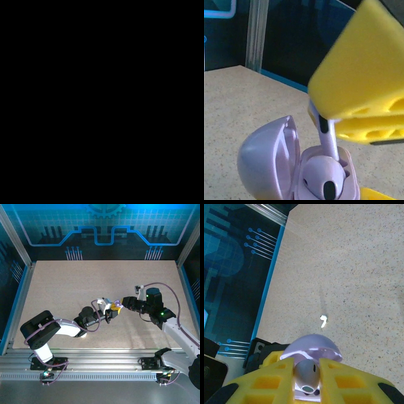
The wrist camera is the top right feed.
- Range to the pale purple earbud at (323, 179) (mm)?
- 66 mm
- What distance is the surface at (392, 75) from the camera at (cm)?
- 6.8 cm
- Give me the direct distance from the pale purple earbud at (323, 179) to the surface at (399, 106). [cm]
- 3.6 cm
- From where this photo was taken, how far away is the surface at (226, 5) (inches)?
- 26.2 in
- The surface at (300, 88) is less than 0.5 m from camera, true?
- no
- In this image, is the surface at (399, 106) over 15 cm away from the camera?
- no
